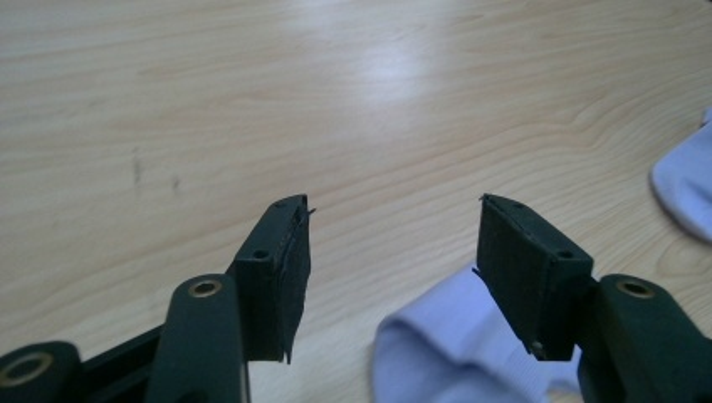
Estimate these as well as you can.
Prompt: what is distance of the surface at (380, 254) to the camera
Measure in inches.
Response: 8.0

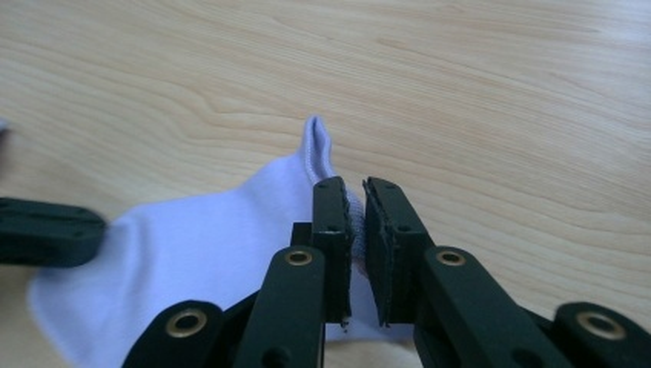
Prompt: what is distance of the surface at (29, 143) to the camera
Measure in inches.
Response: 8.4

